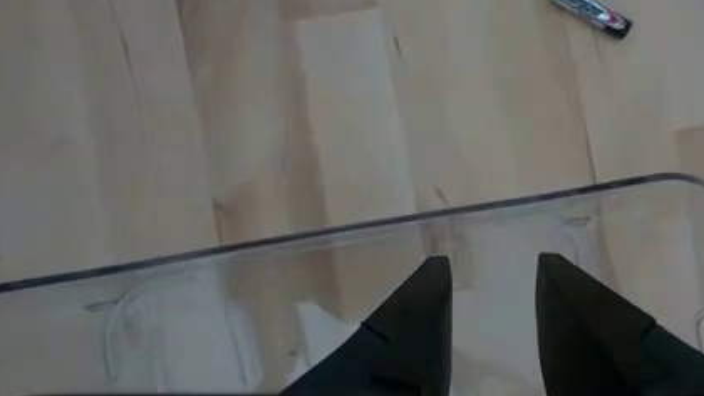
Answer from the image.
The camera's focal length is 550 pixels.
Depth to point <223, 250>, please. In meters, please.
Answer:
roughly 0.261 m
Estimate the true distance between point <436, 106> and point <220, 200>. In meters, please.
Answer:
roughly 0.110 m
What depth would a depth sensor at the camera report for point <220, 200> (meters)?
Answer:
roughly 0.262 m
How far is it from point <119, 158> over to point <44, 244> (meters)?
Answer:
roughly 0.049 m
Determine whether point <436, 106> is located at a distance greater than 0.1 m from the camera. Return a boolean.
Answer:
true
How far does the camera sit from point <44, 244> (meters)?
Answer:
roughly 0.263 m
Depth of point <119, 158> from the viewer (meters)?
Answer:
roughly 0.263 m
